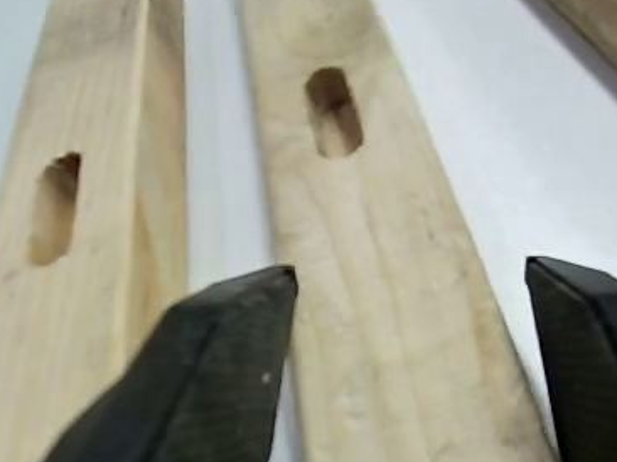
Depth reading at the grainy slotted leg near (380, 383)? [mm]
~91 millimetres
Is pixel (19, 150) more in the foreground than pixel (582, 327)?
no
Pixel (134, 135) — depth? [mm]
~142 millimetres
